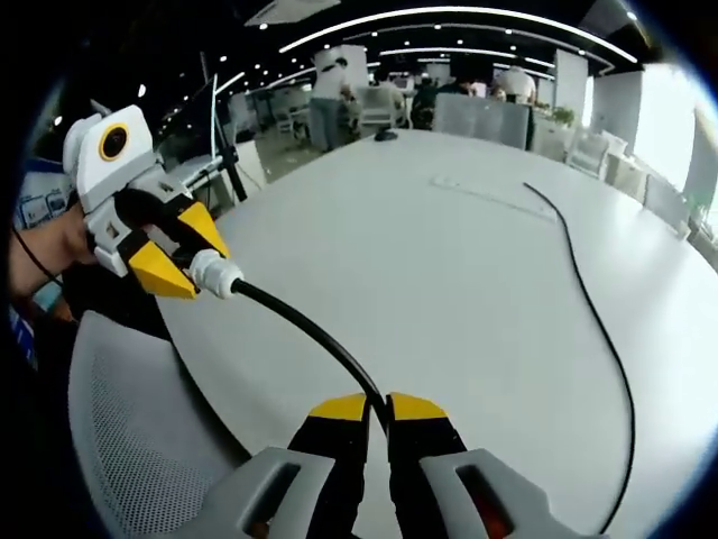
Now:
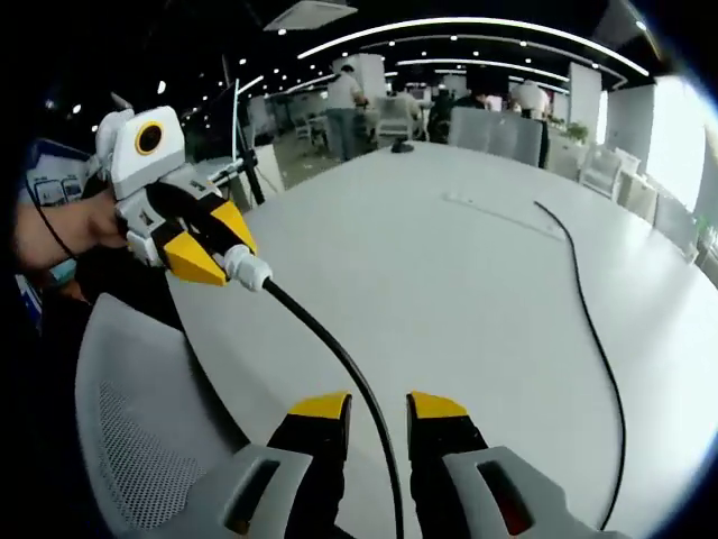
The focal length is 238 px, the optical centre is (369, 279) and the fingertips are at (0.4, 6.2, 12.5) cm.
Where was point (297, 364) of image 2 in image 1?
[289, 365]
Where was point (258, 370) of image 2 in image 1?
[248, 375]
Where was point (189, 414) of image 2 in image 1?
[183, 425]
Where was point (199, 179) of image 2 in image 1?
[168, 180]
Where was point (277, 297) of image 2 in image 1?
[254, 298]
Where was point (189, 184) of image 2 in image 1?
[156, 187]
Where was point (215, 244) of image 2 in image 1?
[183, 251]
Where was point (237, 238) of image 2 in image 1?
[205, 242]
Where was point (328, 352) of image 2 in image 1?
[318, 347]
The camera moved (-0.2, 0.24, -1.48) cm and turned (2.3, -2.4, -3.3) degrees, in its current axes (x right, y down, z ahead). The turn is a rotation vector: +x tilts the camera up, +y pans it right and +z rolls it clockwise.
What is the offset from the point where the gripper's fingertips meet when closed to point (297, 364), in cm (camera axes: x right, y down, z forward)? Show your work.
Same point in image 1: (289, 365)
Lens distortion: small
Without the rotation = (289, 365) rotated by (-2.3, 2.4, 3.3) degrees = (294, 370)
Disparity in y = 370 - 364 = 6 px, too small to triangulate
Depth ≈ 25.0 cm
Right of the camera ≈ -8.2 cm
Down from the camera ≈ 9.6 cm
Offset = (right, down, depth) - fingertips = (-8.2, 9.6, 25.0) - (0.4, 6.2, 12.5) = (-8.6, 3.4, 12.5) cm
Between the fingers? no
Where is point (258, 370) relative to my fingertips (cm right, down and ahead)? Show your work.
Same point in image 1: (248, 375)
Lens distortion: too large to triangulate
Depth ≈ 24.6 cm
Right of the camera ≈ -13.2 cm
Down from the camera ≈ 10.7 cm
Offset = (right, down, depth) - fingertips = (-13.2, 10.7, 24.6) - (0.4, 6.2, 12.5) = (-13.6, 4.5, 12.1) cm
Between the fingers? no
